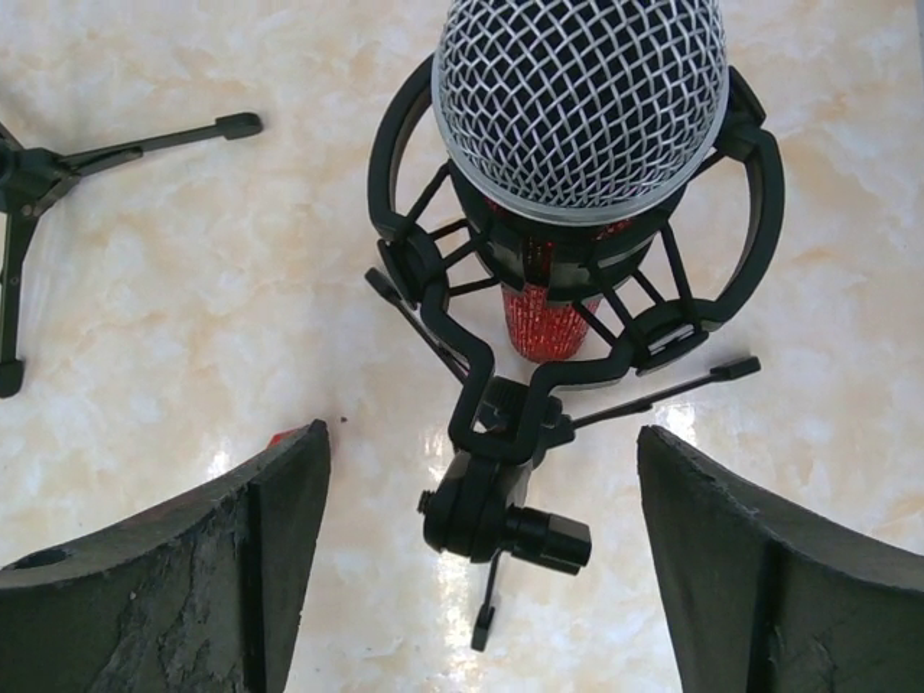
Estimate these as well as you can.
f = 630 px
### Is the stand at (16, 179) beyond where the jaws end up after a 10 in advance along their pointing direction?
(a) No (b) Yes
(a)

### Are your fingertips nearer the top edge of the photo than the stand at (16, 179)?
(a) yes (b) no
(b)

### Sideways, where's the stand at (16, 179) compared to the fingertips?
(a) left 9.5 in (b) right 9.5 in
(a)

